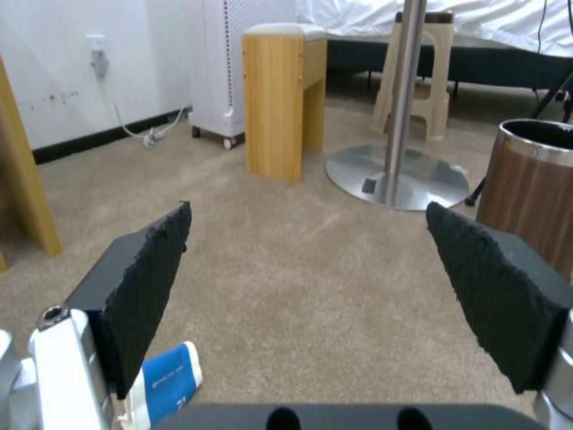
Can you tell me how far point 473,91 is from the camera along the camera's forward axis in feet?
8.68

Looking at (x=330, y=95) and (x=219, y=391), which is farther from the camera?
(x=330, y=95)

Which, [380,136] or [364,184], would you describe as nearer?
[364,184]

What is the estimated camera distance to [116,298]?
0.07m

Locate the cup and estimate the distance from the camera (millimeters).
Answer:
(165, 383), 440 millimeters

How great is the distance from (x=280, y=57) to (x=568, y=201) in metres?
0.83

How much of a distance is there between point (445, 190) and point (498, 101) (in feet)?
5.90

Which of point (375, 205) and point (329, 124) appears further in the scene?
point (329, 124)

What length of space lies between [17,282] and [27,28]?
90.9cm

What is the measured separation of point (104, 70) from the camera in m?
1.40

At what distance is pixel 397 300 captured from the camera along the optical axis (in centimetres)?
65.0

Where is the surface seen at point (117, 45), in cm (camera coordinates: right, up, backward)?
(-85.4, 62.8, -143.7)

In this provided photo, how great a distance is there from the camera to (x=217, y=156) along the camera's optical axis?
1.33m

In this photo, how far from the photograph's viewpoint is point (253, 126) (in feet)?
3.70

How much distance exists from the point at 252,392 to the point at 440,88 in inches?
57.93

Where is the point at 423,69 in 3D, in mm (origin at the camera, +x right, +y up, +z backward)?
(791, 620, -1657)

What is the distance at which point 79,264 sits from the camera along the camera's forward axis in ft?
2.43

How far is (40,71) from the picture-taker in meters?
1.20
